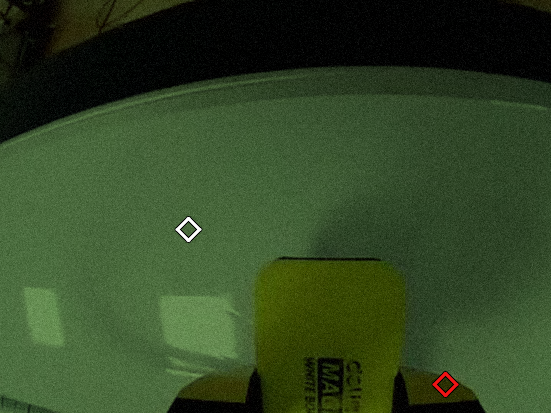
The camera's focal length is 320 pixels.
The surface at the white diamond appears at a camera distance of 16.7cm.
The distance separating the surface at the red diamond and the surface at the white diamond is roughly 13.8cm.
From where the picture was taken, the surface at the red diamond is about 7.6cm away.
